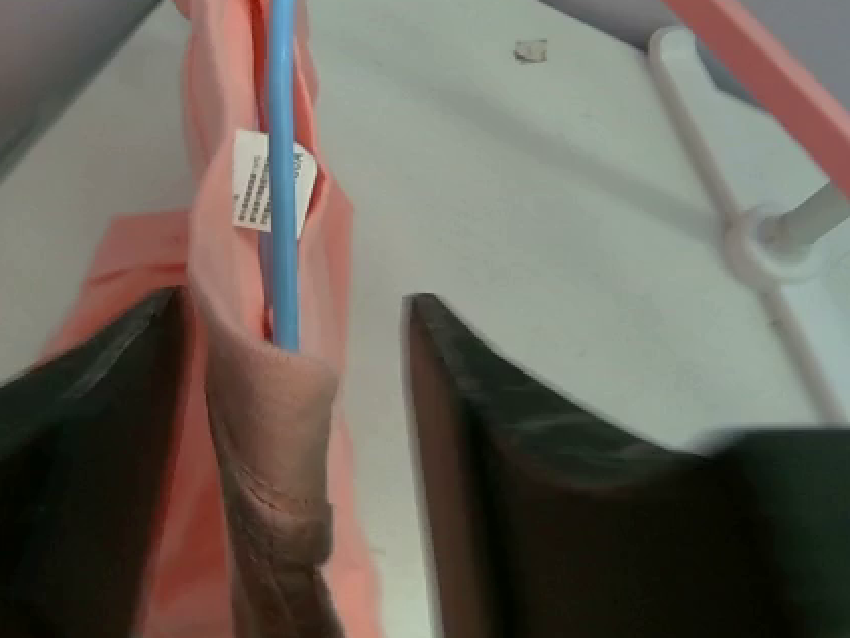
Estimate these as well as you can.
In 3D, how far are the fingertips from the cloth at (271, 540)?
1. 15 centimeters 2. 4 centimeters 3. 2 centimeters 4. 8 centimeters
2
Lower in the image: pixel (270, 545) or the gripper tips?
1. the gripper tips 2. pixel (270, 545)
2
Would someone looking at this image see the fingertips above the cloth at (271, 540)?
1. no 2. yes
2
